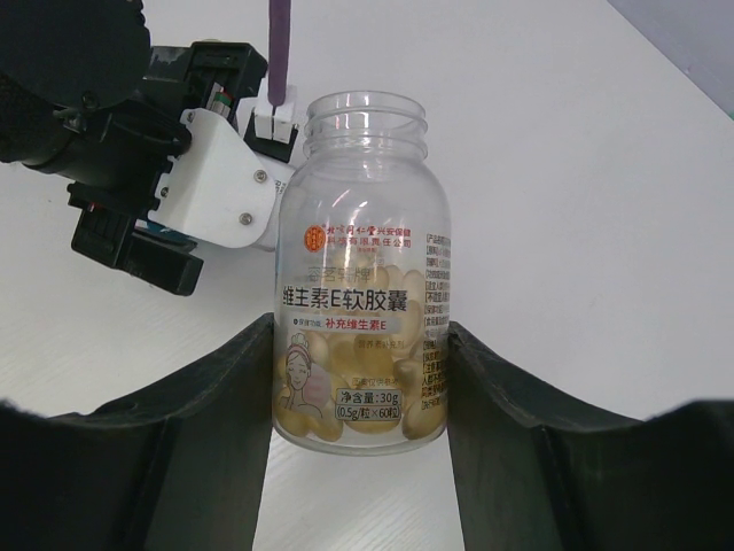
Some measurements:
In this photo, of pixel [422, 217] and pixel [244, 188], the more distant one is pixel [244, 188].
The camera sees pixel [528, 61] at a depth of 18.2 in.
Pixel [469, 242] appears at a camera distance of 15.2 in.
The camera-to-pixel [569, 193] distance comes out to 16.2 in.
